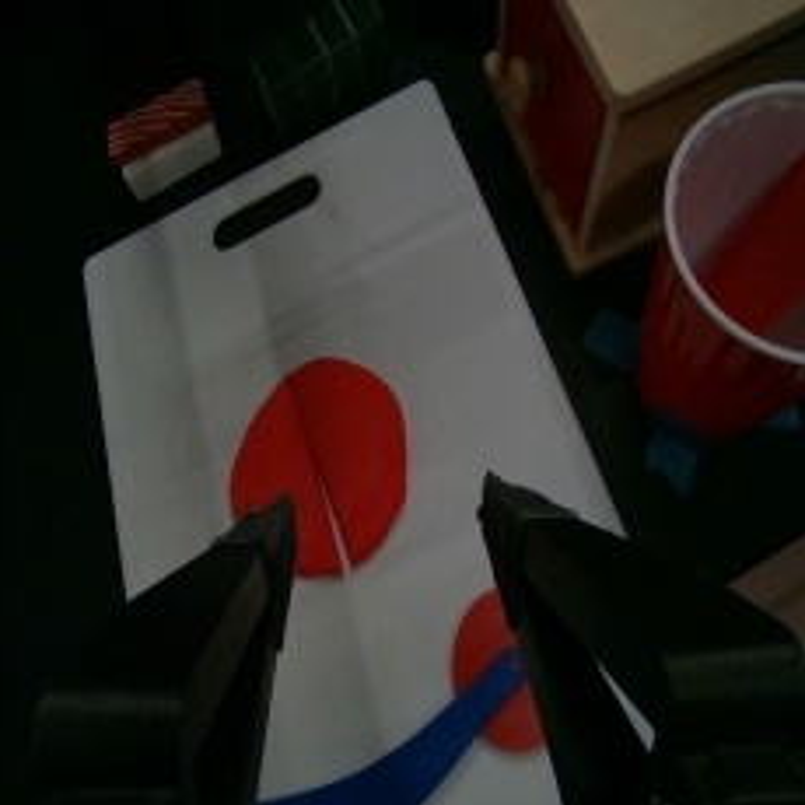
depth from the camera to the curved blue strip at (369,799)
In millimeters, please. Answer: 286 mm
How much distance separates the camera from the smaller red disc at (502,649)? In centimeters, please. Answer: 29.8 cm
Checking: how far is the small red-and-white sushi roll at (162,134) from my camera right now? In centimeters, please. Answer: 42.4 cm
